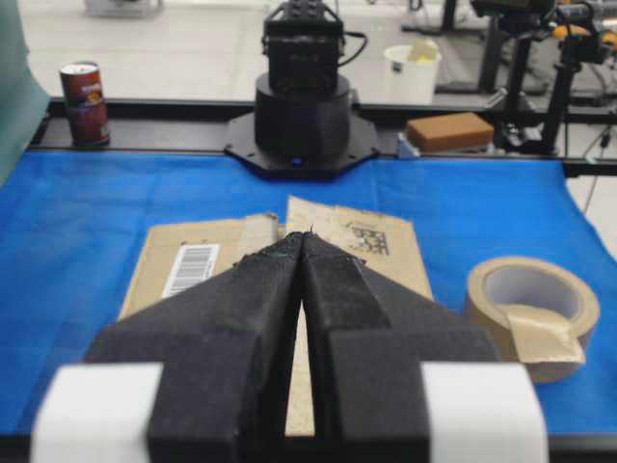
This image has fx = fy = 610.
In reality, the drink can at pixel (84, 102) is 5.2 centimeters wide.
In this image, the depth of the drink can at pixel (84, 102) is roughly 82.4 centimeters.
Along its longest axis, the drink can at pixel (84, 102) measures 11.5 centimeters.
